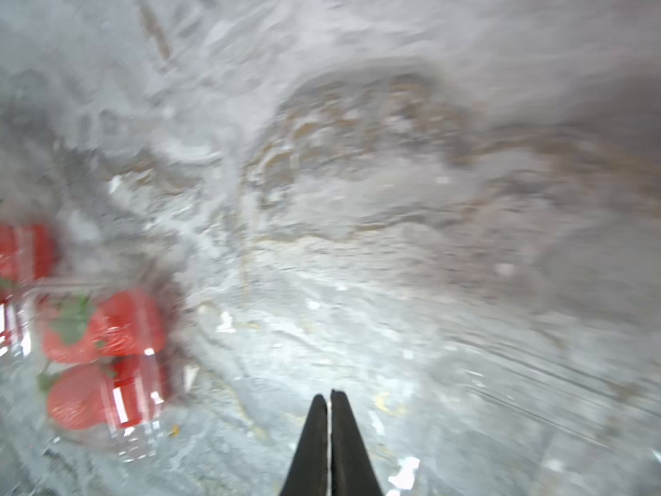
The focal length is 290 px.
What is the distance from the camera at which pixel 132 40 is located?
186 millimetres

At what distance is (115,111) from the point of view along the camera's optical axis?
7.71 inches

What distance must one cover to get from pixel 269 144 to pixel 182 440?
7.83 inches

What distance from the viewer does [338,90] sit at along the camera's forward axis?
0.147 m

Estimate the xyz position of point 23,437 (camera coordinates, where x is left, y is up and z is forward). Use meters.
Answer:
(0.284, -0.165, 0.271)

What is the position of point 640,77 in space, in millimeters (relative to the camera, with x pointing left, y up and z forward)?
(-119, 61, 110)

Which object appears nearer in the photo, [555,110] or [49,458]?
[555,110]

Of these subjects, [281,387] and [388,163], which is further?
[281,387]

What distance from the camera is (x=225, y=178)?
0.174 m

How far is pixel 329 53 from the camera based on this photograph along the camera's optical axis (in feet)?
0.481

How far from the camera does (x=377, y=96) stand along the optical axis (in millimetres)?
141

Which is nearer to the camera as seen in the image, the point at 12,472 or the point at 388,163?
the point at 388,163

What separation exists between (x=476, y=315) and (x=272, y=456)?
14.7 cm

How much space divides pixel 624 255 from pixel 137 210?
10.44 inches

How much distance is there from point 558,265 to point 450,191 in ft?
0.177

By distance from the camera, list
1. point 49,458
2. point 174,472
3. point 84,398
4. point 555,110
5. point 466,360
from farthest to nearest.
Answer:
point 49,458
point 174,472
point 84,398
point 466,360
point 555,110

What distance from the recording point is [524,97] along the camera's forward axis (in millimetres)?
122

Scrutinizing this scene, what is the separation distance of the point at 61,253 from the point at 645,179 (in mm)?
354

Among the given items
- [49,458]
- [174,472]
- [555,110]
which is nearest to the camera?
[555,110]

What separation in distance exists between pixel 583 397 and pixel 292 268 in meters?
0.147

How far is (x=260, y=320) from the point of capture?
175 mm

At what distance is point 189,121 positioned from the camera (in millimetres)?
178

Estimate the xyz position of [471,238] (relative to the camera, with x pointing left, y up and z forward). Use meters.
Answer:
(-0.066, 0.004, 0.134)
